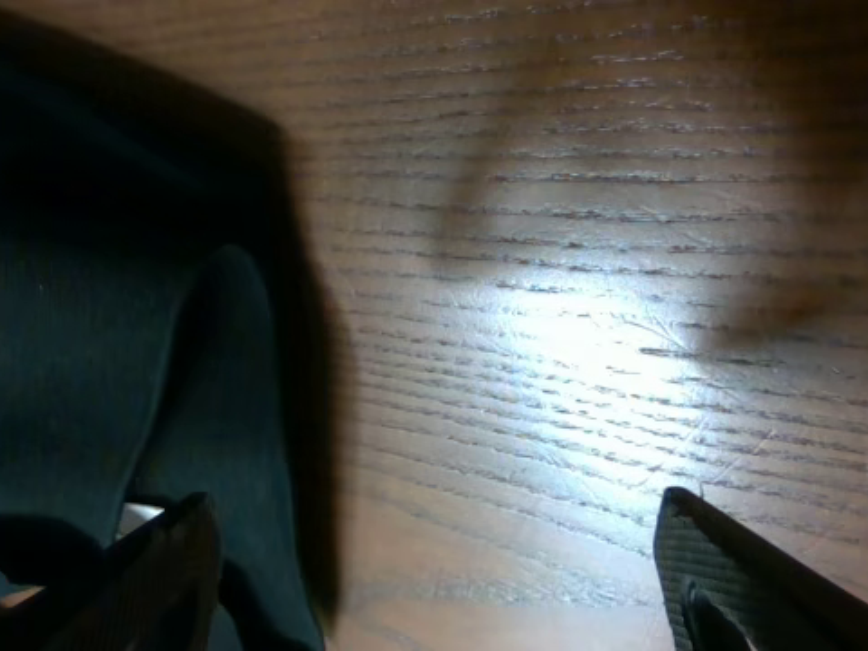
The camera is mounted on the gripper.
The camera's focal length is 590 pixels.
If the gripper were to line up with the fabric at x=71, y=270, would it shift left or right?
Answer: Going by the photo, left.
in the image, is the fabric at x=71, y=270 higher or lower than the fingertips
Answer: The fabric at x=71, y=270 is higher in the image.
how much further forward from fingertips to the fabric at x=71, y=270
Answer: About 2.0 in, forward only.
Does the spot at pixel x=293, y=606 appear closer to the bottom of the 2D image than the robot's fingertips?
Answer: Yes.
